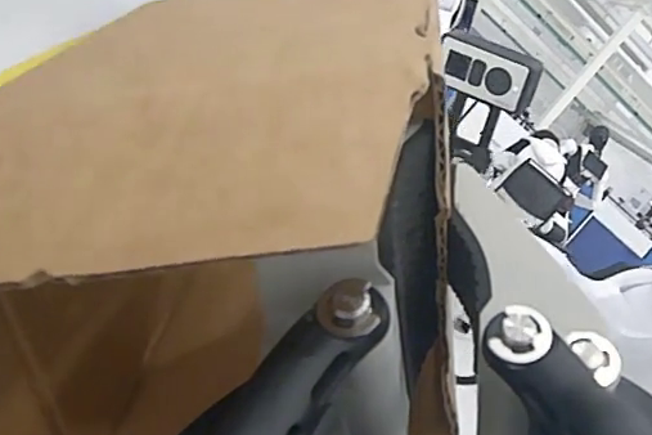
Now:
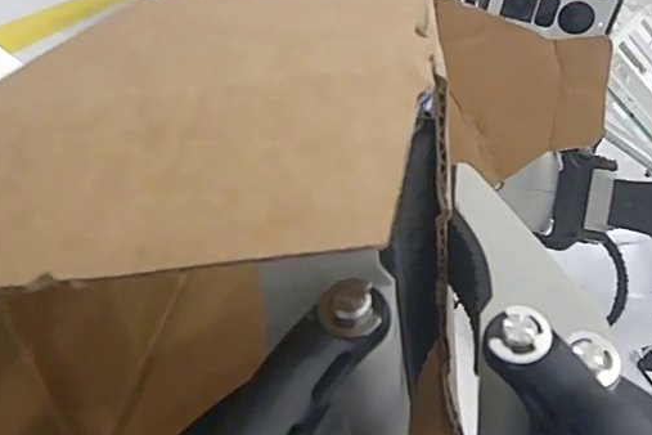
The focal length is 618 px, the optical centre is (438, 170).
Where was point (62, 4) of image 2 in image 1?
[68, 40]
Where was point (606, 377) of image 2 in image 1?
on the gripper
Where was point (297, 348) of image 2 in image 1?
on the gripper
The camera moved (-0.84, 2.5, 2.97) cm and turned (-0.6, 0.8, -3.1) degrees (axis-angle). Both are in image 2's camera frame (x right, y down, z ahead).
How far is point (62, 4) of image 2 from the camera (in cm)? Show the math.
Same point in image 1: (68, 40)
Lens distortion: too large to triangulate
Depth ≈ 265.0 cm
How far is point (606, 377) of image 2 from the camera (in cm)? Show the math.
Same point in image 1: it moves with the camera, so can't triangulate
Depth ≈ 8.2 cm
